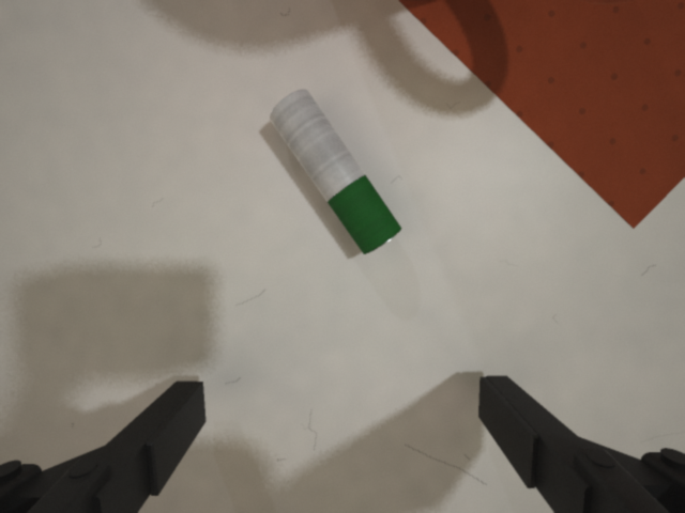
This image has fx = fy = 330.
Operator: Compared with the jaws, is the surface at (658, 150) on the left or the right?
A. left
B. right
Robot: B. right
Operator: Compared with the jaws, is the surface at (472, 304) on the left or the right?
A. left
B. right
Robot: B. right
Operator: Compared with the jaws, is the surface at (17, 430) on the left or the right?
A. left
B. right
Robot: A. left
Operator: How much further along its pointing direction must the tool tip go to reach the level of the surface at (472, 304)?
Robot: 10 millimetres
